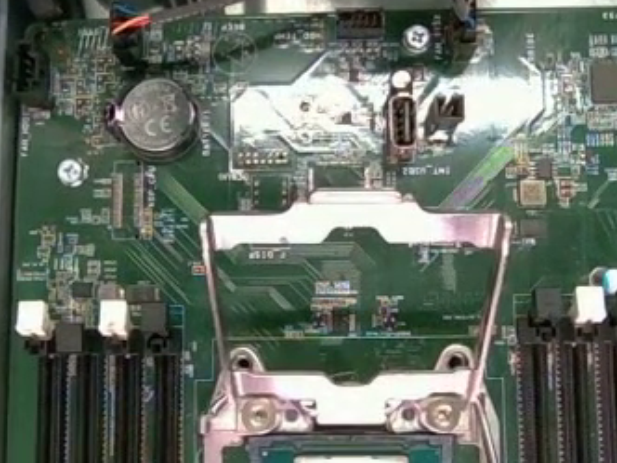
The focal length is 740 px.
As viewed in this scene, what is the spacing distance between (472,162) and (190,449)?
106mm

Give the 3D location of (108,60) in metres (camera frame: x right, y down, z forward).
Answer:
(-0.055, -0.047, 0.205)

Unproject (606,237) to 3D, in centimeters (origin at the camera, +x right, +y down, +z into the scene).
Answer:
(7.9, 0.2, 19.4)

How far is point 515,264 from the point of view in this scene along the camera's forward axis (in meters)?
0.194

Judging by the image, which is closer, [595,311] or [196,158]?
[595,311]

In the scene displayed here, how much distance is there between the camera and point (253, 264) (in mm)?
196

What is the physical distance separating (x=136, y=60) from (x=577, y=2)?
128 millimetres

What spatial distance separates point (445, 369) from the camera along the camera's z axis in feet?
0.619

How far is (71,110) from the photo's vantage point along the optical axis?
20.3 cm

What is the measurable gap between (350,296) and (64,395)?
7.9cm

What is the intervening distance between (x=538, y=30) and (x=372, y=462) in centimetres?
12.3

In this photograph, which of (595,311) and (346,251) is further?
(346,251)

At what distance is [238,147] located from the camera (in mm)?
200

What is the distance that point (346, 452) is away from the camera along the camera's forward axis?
18.4 cm

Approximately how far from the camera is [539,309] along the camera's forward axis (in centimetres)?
18.0

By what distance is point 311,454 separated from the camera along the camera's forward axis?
0.183 meters
